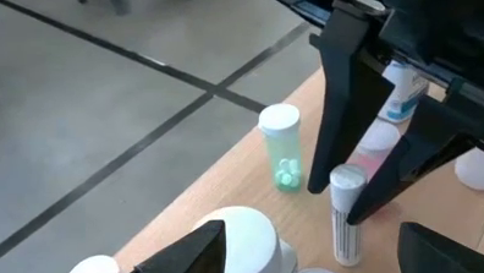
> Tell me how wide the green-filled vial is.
To grasp the green-filled vial, the gripper must open about 2.3cm.
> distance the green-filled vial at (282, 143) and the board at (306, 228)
A string stretched from the green-filled vial to the board would measure 5.8cm.
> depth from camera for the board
The photo places the board at a depth of 26.5cm.
